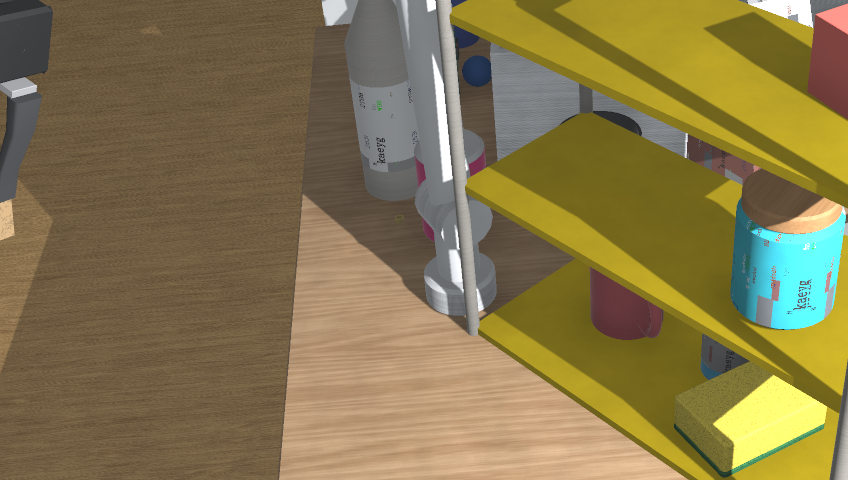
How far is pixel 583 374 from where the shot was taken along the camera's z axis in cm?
117.6

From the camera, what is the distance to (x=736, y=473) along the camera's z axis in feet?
3.50

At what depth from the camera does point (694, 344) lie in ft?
3.92

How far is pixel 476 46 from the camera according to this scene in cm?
170.2

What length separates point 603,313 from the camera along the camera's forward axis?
3.939ft

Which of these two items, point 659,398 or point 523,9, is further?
point 659,398

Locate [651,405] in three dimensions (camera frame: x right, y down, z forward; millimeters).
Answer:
(205, 149, 1136)

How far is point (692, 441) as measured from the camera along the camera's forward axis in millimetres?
1090

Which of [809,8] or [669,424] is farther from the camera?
[809,8]

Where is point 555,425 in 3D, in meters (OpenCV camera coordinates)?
(0.119, 0.168, 1.139)

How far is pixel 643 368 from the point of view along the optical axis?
1175 mm

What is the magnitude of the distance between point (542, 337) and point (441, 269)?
0.404 ft

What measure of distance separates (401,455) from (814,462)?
0.36 metres

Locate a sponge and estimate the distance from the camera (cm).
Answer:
(745, 417), 106.0 cm

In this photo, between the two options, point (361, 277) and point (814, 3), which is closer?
point (361, 277)

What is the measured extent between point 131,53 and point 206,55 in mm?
221

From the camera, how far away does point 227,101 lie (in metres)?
3.21

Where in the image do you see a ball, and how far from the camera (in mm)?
[477, 71], 1591 mm

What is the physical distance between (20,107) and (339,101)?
2.430 feet
